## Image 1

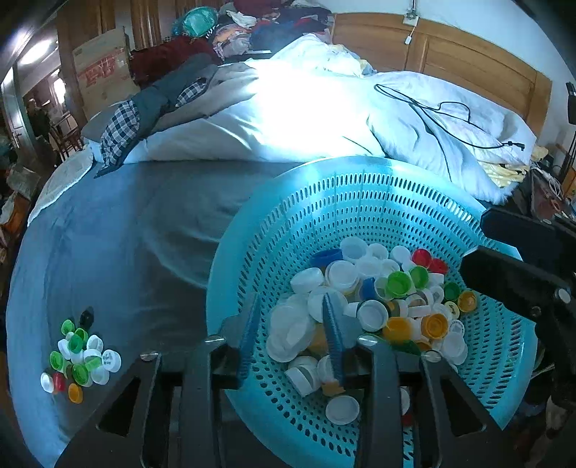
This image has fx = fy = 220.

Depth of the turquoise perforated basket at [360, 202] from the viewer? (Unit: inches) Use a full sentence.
Along the camera's viewing axis, the turquoise perforated basket at [360, 202] is 11.5 inches out.
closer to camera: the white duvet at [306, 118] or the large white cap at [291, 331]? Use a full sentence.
Comparing the white duvet at [306, 118] with the large white cap at [291, 331], the nearer to the camera is the large white cap.
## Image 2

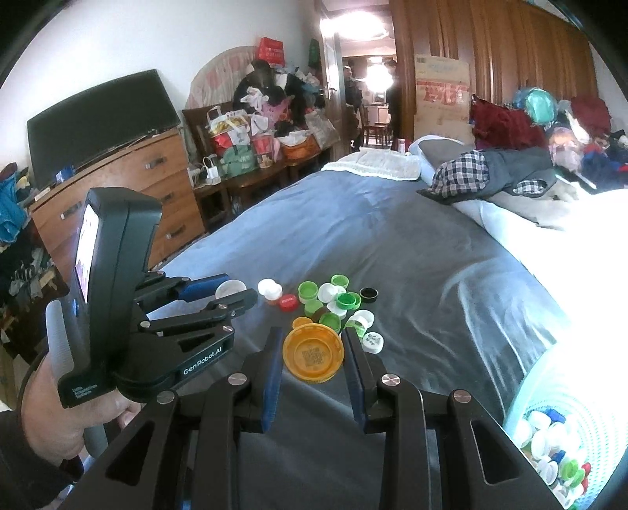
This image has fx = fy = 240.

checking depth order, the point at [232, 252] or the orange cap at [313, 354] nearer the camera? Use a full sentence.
Between the point at [232, 252] and the orange cap at [313, 354], the one closer to the camera is the orange cap at [313, 354].
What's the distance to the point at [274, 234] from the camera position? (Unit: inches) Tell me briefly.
The point at [274, 234] sits 22.1 inches from the camera.
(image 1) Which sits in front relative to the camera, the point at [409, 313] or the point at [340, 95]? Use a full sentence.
Between the point at [409, 313] and the point at [340, 95], the lens is nearest to the point at [409, 313].
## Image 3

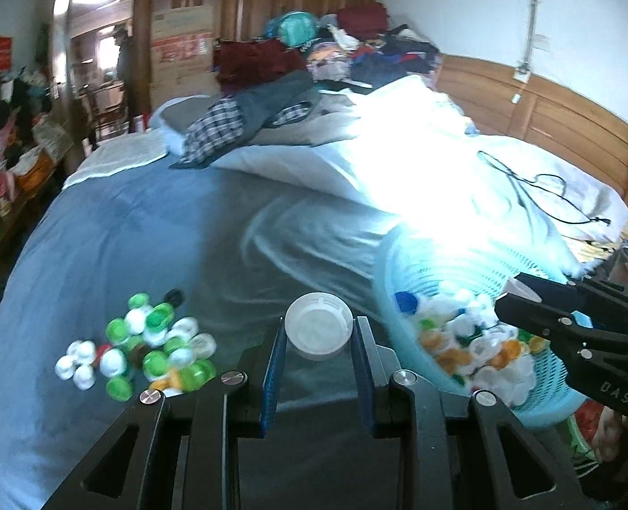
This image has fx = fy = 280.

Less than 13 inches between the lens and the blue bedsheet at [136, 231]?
No
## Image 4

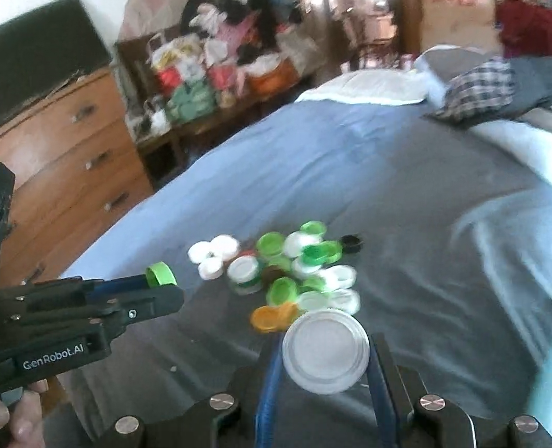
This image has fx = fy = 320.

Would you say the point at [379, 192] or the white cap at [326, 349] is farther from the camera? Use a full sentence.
Of the point at [379, 192] and the white cap at [326, 349], the one with the larger depth is the point at [379, 192].
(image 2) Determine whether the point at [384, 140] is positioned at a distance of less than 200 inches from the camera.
Yes
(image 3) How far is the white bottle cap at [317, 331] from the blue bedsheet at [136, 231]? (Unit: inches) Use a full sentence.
The direct distance between the white bottle cap at [317, 331] and the blue bedsheet at [136, 231] works out to 20.4 inches.
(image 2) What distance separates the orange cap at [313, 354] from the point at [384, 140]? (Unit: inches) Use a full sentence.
A straight line from the orange cap at [313, 354] to the point at [384, 140] would be 168.9 inches long.
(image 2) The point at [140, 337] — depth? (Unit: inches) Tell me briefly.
The point at [140, 337] is at a depth of 4.4 inches.
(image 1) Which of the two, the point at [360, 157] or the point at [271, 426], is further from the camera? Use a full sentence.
In terms of distance to the camera, between the point at [360, 157] and the point at [271, 426] the larger belongs to the point at [360, 157].
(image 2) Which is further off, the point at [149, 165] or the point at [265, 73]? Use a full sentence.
Of the point at [149, 165] and the point at [265, 73], the one sitting further away is the point at [265, 73].
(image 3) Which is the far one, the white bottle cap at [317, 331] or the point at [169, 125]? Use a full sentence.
Between the white bottle cap at [317, 331] and the point at [169, 125], the object deeper in the scene is the point at [169, 125].
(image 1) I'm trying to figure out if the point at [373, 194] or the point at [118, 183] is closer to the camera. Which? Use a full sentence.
The nearer to the camera, of the point at [373, 194] and the point at [118, 183], is the point at [373, 194].
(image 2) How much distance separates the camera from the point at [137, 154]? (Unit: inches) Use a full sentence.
The z-distance from the camera to the point at [137, 154] is 29.3 inches.
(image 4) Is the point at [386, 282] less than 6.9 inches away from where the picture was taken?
No
